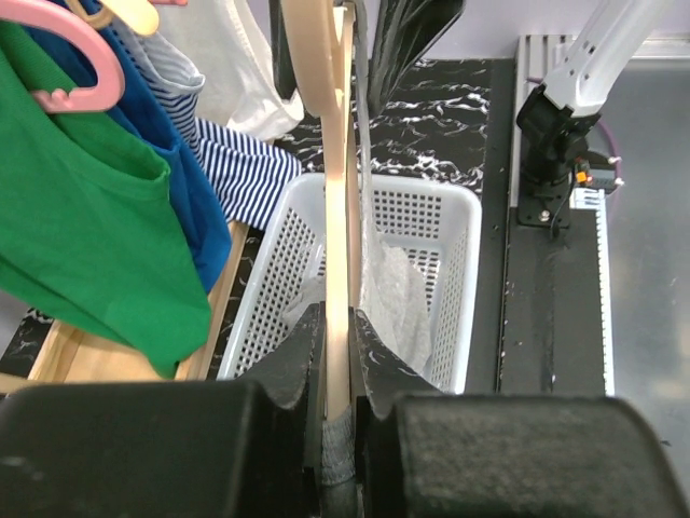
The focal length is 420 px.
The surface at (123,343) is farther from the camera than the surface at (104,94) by 0.283 m.
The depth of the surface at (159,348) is 0.532 m.
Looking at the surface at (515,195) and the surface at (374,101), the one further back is the surface at (515,195).
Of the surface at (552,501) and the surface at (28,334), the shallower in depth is the surface at (552,501).
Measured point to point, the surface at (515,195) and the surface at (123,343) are 0.605 m apart.
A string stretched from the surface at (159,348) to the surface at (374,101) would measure 0.460 m.
